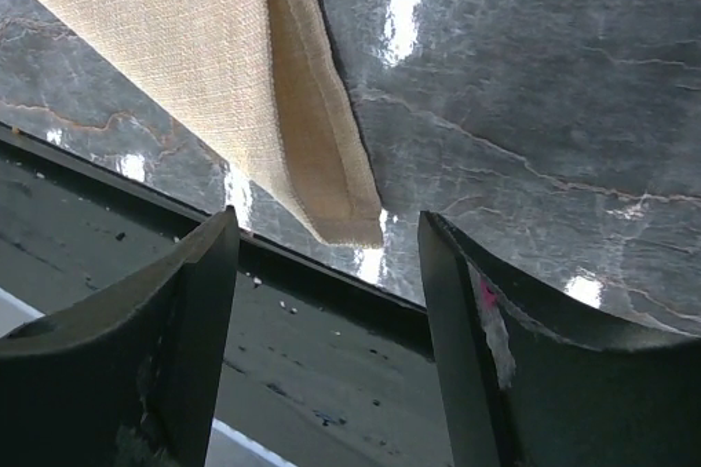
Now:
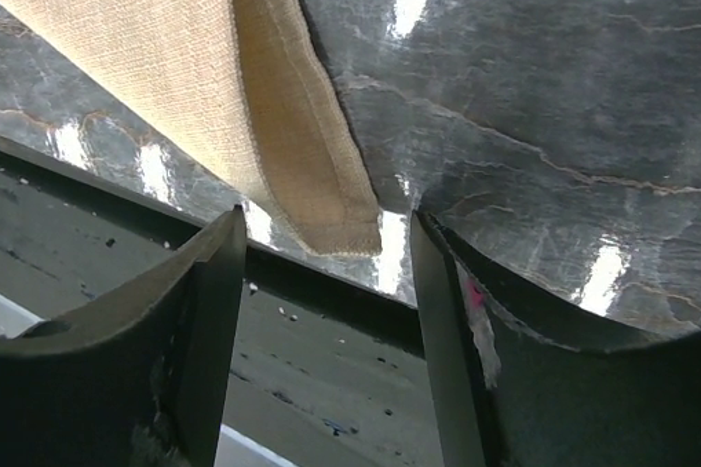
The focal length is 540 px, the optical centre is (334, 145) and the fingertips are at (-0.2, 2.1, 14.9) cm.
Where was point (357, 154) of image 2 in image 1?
[365, 158]
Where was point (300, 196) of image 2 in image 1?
[312, 193]
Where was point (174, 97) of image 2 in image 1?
[208, 99]
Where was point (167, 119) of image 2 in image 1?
[199, 118]
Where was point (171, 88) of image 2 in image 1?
[206, 91]
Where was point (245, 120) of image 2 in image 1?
[274, 121]
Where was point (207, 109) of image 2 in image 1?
[239, 110]
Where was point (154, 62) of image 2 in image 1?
[192, 68]
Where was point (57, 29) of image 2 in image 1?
[102, 34]
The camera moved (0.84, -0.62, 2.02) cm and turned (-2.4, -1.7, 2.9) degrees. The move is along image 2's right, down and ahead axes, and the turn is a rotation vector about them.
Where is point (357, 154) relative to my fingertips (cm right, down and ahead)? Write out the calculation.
In image 1: (365, 158)
Lens distortion: small
With the camera's turn undone = (365, 158) rotated by (2.4, 1.7, -2.9) degrees = (381, 133)
Parallax in x = 381 - 357 = 24 px
Pixels from centre = 381 - 334 = 47 px
Depth = (focal length · move right - pixels from centre · move ahead) / parallax = (540 · 0.84 - 47 · 2.02) / 24 = (453.6 - 94.94) / 24 = 358.66 / 24 = 14.9 cm
Right of the camera = (x - centre x) · depth / focal length = (357 - 334) · 14.9 / 540 = 0.6 cm
Down from the camera = (y - centre y) · depth / focal length = (154 - 145) · 14.9 / 540 = 0.2 cm
From the fingertips = (right, down, depth) - fingertips = (0.6, 0.2, 14.9) - (-0.2, 2.1, 14.9) = (0.8, -1.9, 0.0) cm
Would closing now pinch that exact spot? maybe
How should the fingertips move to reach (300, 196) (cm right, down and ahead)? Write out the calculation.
In image 1: (312, 193)
Lens distortion: small
With the camera's turn undone = (312, 193) rotated by (2.4, 1.7, -2.9) degrees = (330, 171)
Parallax in x = 330 - 300 = 30 px
Pixels from centre = 330 - 334 = -4 px
Depth = (focal length · move right - pixels from centre · move ahead) / parallax = (540 · 0.84 - (-4) · 2.02) / 30 = (453.6 - (-8.08)) / 30 = 461.68 / 30 = 15.4 cm
Right of the camera = (x - centre x) · depth / focal length = (300 - 334) · 15.4 / 540 = -1.0 cm
Down from the camera = (y - centre y) · depth / focal length = (196 - 145) · 15.4 / 540 = 1.5 cm
From the fingertips = (right, down, depth) - fingertips = (-1.0, 1.5, 15.4) - (-0.2, 2.1, 14.9) = (-0.8, -0.6, 0.5) cm
Would closing now pinch that exact spot? maybe
